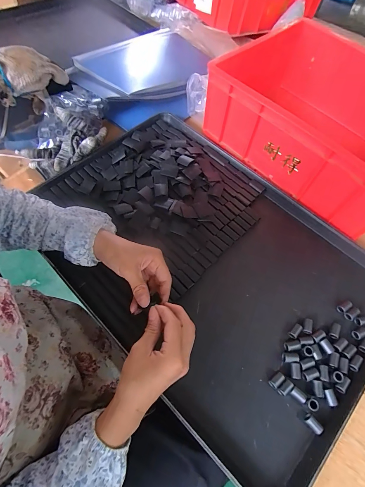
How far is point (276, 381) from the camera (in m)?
0.36
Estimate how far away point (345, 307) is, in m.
0.41
